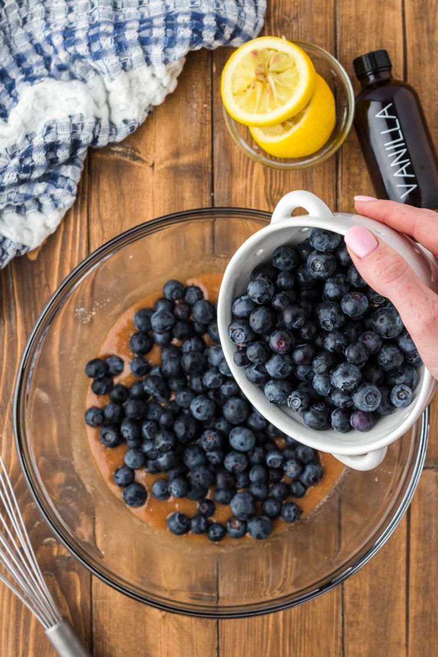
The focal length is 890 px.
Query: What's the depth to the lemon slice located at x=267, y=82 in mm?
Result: Approx. 528mm.
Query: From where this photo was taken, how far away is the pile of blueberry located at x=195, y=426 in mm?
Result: Approx. 551mm.
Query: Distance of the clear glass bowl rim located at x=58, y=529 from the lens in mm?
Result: Approx. 557mm.
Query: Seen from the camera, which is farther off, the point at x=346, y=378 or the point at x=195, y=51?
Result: The point at x=195, y=51.
